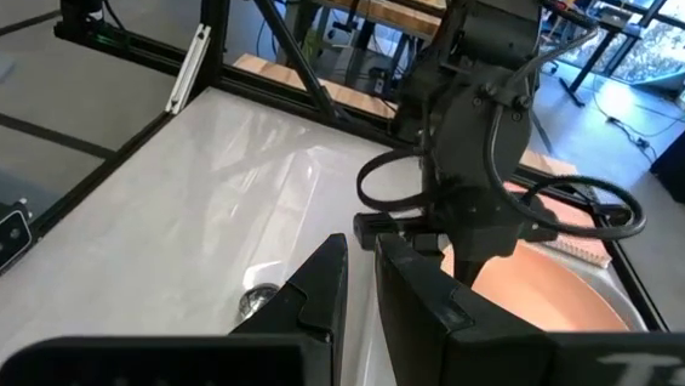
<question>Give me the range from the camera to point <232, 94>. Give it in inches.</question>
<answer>24.6 inches.</answer>
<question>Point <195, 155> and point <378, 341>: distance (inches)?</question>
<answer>12.3 inches.</answer>
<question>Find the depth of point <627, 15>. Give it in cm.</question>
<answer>260.6 centimeters.</answer>
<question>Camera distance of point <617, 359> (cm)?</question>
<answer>3.7 centimeters.</answer>
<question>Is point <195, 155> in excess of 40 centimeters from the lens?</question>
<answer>Yes.</answer>
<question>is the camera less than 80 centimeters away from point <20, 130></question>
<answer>No.</answer>
